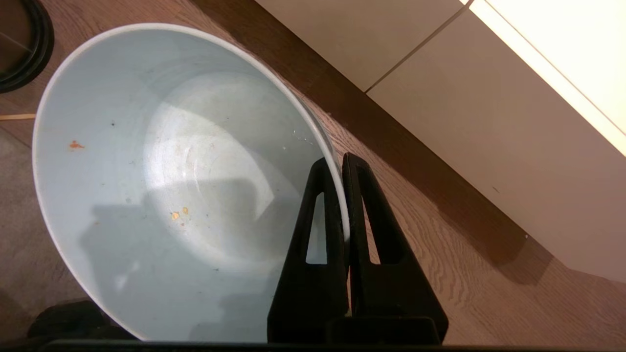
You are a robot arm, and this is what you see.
From the viewpoint of this photo, the spot at pixel 81,300 is sixty centimetres away.
Looking through the camera, the spot at pixel 472,330 is about seventy-five centimetres away.
The spot at pixel 518,61 sits thirty-two centimetres from the camera.
Between the spot at pixel 551,291 and the spot at pixel 540,104, the nearer to the camera turns out to be the spot at pixel 540,104.
Seen from the camera, the spot at pixel 483,81 lies at a depth of thirty-eight centimetres.
